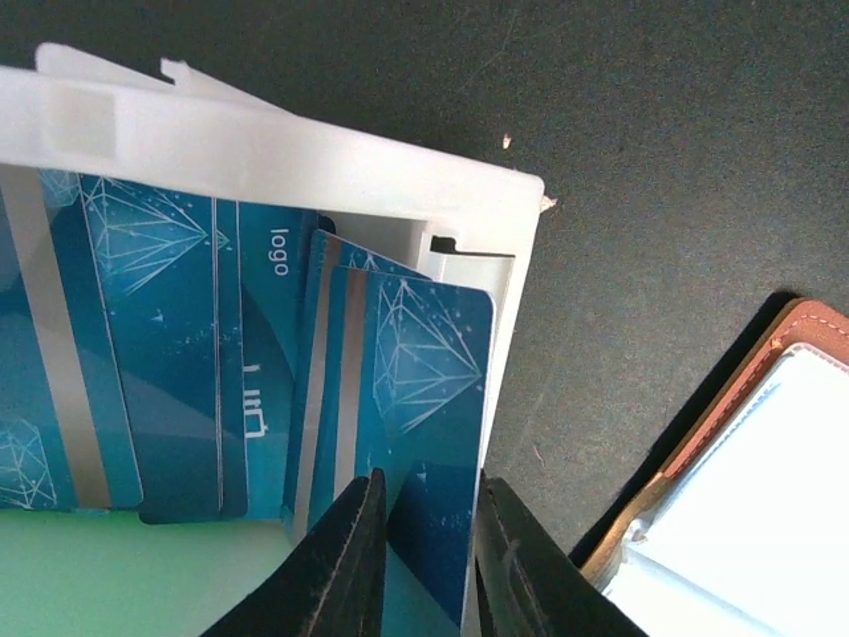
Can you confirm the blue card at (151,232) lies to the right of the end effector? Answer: No
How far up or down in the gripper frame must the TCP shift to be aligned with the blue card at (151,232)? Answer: Up: 0.040 meters
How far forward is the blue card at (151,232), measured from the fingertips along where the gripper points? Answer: Roughly 0.037 meters
